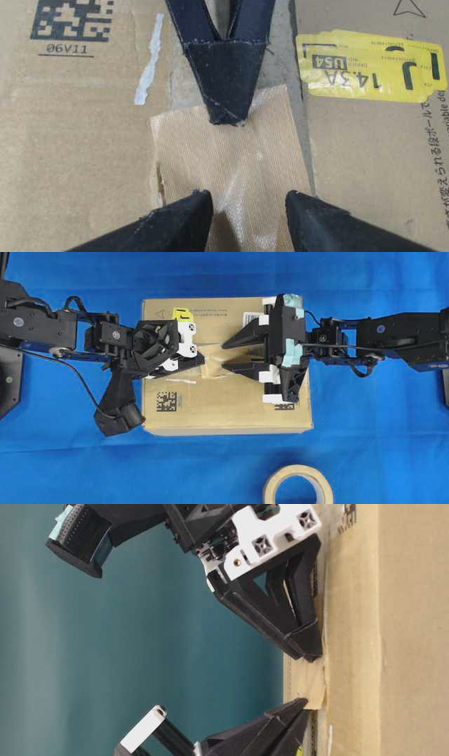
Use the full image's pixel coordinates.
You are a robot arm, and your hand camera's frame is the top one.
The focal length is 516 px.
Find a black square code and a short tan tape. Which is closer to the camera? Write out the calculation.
Black square code: pixel (69, 12), depth: about 20.5 cm
Short tan tape: pixel (232, 207), depth: about 17.2 cm
Depths: 17.2 < 20.5
Closer: short tan tape
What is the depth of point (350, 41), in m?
0.211
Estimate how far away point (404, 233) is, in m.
0.181
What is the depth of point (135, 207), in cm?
17.1
